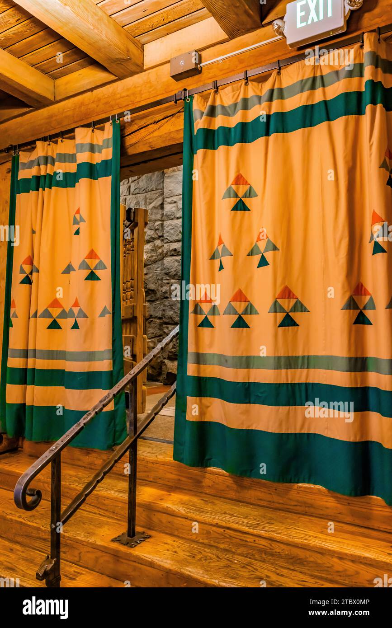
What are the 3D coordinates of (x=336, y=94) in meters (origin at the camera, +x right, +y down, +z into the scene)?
(0.65, -1.02, 1.90)

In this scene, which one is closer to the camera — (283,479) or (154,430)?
(283,479)

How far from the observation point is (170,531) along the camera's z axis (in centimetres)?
204

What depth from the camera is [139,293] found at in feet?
11.6

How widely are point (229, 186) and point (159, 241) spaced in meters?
3.20

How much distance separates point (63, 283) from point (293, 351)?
5.43 feet

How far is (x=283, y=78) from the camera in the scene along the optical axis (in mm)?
2061

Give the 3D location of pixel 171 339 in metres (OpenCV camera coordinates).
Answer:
(-0.14, 0.14, 2.31)

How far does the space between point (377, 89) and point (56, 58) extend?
85.4 inches

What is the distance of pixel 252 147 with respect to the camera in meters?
2.13

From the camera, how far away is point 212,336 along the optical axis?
2207 mm

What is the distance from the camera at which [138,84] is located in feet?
8.80

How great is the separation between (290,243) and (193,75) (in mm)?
1248

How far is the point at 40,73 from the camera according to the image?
9.78 ft

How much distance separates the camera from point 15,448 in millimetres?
3115

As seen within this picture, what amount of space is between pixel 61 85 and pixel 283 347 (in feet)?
8.38

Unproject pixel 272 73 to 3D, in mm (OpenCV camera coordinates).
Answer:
(390, -1222, 2076)

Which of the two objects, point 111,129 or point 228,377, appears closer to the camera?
point 228,377

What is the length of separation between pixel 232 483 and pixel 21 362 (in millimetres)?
1693

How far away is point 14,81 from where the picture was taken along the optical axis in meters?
2.80
